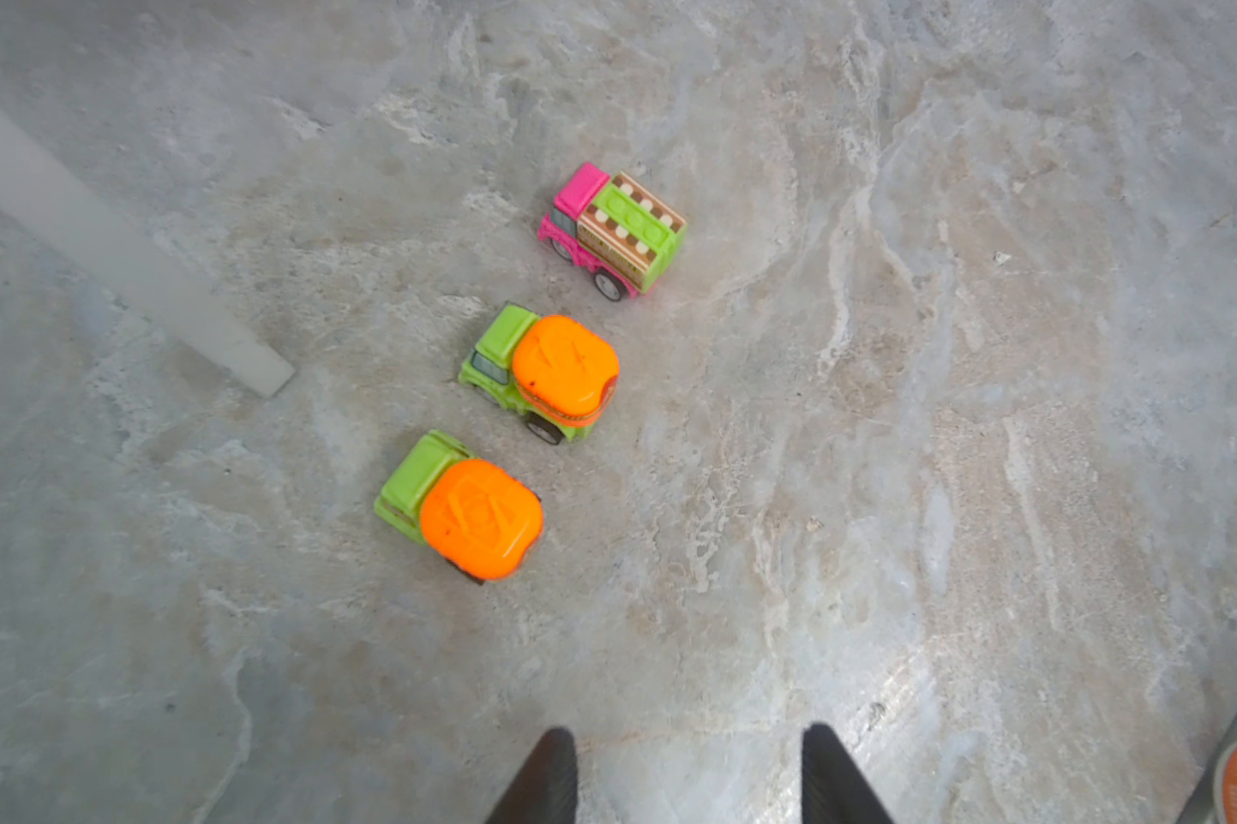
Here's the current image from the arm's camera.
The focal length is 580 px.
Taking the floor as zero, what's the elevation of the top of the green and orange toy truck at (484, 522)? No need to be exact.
37mm

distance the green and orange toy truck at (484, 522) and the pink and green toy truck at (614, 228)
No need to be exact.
98mm

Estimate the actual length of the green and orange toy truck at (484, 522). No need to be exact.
42mm

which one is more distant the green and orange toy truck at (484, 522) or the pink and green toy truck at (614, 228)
The pink and green toy truck

